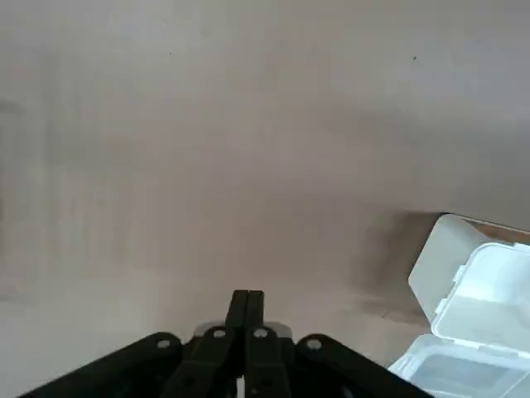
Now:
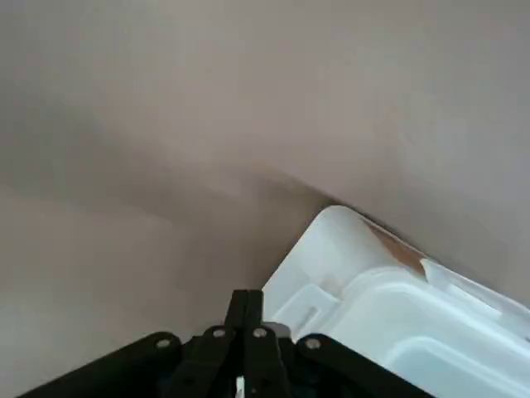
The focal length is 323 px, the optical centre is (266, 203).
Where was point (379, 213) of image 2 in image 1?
[469, 212]
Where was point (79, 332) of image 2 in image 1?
[317, 315]
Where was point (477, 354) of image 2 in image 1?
out of view
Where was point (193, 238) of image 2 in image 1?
[371, 250]
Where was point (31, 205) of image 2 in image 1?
[291, 255]
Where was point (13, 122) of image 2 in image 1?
[282, 220]
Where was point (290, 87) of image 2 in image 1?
[408, 167]
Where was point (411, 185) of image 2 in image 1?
[484, 193]
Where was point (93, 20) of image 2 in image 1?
[314, 168]
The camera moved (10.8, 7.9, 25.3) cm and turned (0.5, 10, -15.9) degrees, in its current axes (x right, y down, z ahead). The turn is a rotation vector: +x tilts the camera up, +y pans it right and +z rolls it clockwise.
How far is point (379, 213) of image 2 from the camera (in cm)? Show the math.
Match in image 1: (469, 212)
Lens distortion: small
Without the rotation = (469, 212) rotated by (-0.5, -10, 15.9) degrees = (389, 257)
Parallax in y = 257 - 213 = 44 px
Pixels from centre = 257 - 203 = 54 px
Depth = (focal length * move down - pixels from centre * move ahead) / parallax = (323 * 7.9 - 54 * 25.3) / 44 = (2551.7 - 1366.2) / 44 = 1185.5 / 44 = 26.9 cm
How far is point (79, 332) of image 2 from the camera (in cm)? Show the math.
Match in image 1: (317, 315)
Lens distortion: small
Without the rotation = (317, 315) rotated by (-0.5, -10, 15.9) degrees = (228, 320)
Parallax in x = 228 - 79 = 149 px
Pixels from centre = 228 - 266 = -38 px
Depth = (focal length * move right - pixels from centre * move ahead) / parallax = (323 * 10.8 - (-38) * 25.3) / 149 = (3488.4 - (-961.4)) / 149 = 4449.8 / 149 = 29.9 cm
